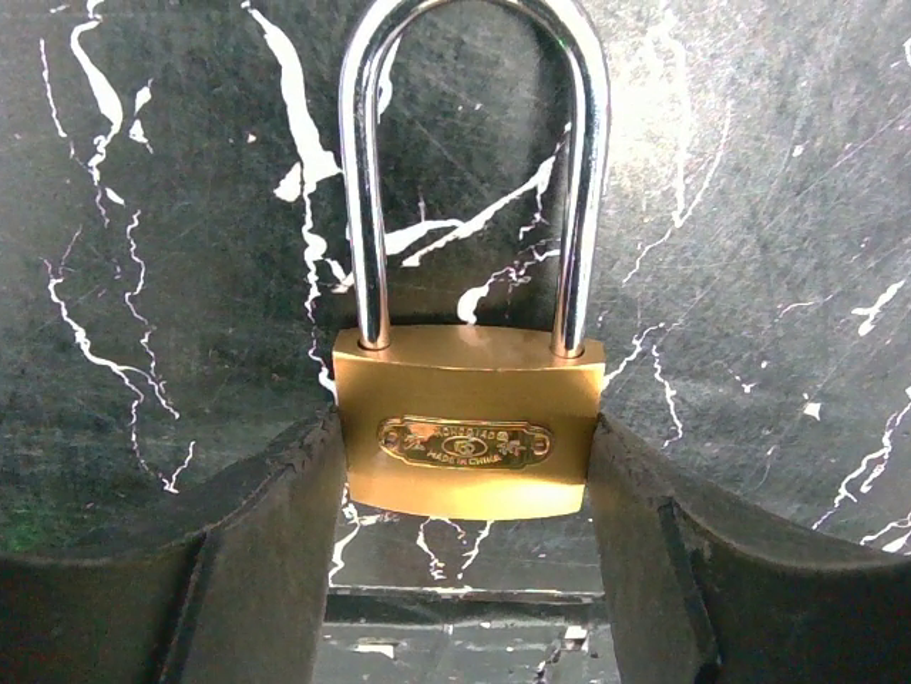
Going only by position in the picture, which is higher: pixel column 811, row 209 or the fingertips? In the picture, pixel column 811, row 209 appears higher than the fingertips.
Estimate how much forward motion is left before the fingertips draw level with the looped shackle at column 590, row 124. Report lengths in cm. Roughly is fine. Roughly 2 cm.
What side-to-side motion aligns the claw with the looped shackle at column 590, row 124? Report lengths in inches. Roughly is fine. For the looped shackle at column 590, row 124: 1 in to the right.
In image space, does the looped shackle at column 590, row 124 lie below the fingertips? No.
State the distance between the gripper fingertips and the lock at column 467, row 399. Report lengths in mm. About 21 mm straight-line.
